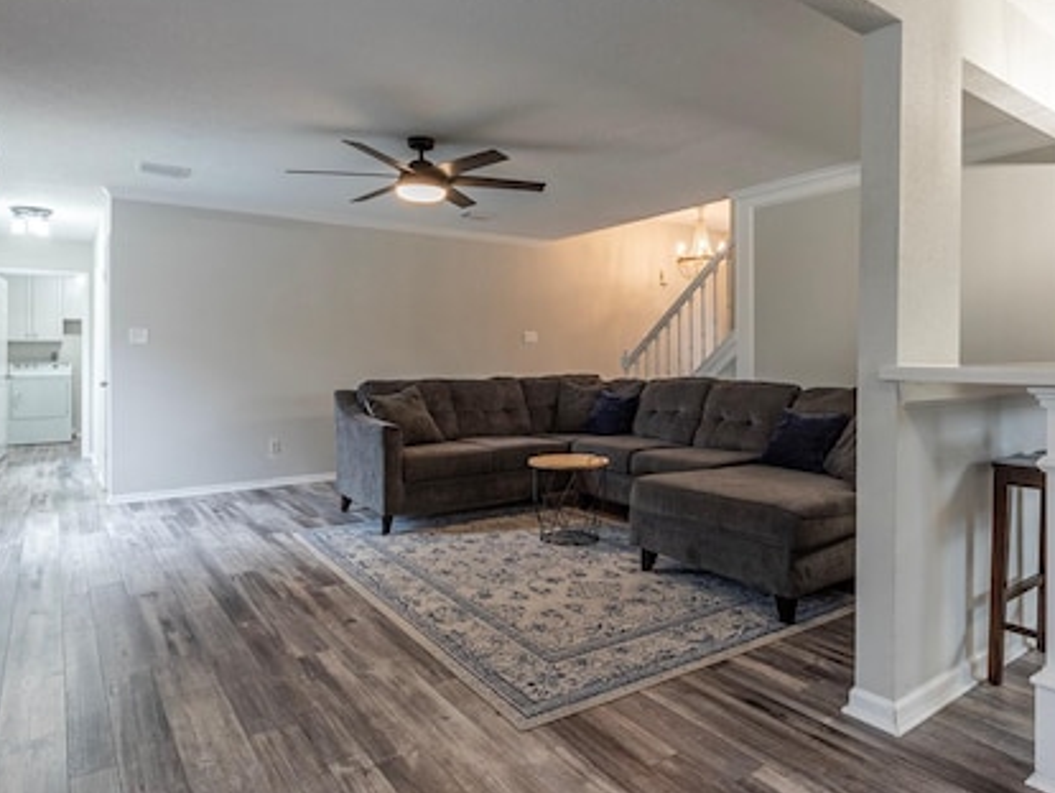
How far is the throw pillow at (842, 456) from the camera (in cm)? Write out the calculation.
Opposite edges: (853, 417), (851, 485)
Real span ≈ 33.3 cm
Span in pixels = √((853 − 851)² + (485 − 417)²) = 68 px
Focal length ≈ 710 px
Depth = focal length × real span / span in pixels = 710 × 33.3 / 68 = 347.7 cm
